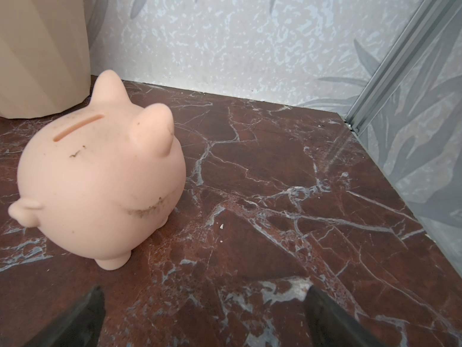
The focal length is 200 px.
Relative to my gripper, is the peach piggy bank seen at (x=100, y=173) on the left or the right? Confirmed: left.
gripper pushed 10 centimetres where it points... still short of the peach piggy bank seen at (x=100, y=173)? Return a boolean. False
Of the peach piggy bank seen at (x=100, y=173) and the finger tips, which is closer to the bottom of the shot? The finger tips are nearer the bottom of the shot than the peach piggy bank seen at (x=100, y=173).
